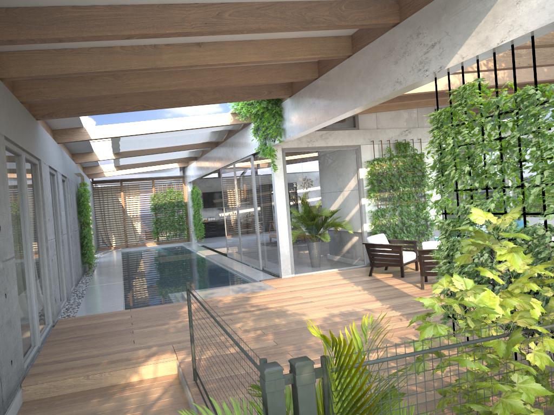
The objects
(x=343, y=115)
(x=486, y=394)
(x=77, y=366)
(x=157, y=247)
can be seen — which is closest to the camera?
(x=486, y=394)

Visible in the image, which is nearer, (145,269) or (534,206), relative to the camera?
(534,206)

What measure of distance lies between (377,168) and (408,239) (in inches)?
66.4

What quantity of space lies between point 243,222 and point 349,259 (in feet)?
11.0

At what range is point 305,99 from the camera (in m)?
7.84

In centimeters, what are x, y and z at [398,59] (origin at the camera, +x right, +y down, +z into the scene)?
(134, -162, 526)

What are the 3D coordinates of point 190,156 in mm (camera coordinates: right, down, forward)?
(-3421, -1993, 18902)

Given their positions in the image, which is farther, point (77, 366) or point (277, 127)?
point (277, 127)

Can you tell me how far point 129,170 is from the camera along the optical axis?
20.5 metres

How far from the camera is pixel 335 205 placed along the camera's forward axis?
10237 mm

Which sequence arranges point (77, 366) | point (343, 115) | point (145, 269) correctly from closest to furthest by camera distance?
point (77, 366) → point (343, 115) → point (145, 269)

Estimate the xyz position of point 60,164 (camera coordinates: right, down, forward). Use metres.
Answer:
(-4.38, -0.87, 9.72)

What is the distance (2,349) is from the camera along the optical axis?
13.5 feet

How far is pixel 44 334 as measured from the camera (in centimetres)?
650

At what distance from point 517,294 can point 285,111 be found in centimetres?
690

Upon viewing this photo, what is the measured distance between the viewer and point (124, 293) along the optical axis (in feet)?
32.6

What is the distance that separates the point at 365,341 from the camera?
2349 millimetres

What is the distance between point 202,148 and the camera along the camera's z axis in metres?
16.1

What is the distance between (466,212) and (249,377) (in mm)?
2494

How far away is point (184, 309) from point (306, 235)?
11.3 ft

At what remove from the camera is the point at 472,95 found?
432cm

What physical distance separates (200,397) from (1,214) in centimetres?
253
